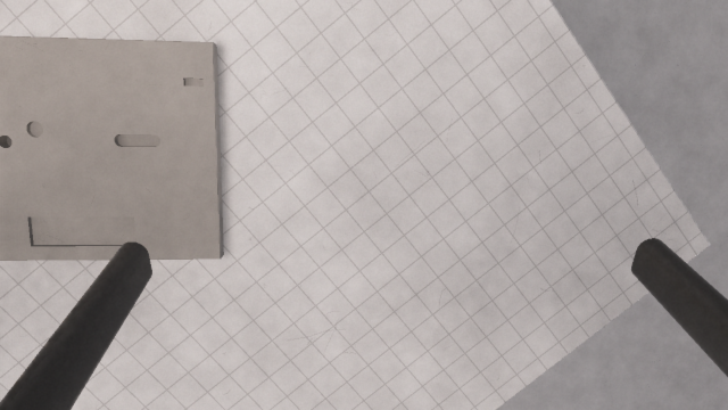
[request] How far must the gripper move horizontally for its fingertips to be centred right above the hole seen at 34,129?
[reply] about 0.174 metres
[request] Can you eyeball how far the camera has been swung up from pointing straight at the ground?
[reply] about 11 degrees
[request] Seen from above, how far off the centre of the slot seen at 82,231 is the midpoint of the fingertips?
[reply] about 0.158 metres
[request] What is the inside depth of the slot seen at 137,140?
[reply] about 0.005 metres
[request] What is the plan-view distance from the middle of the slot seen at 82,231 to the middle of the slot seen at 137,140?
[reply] about 0.063 metres
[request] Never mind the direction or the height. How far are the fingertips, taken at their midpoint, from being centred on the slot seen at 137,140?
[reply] about 0.119 metres
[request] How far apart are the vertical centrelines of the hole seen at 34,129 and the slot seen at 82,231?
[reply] about 0.062 metres
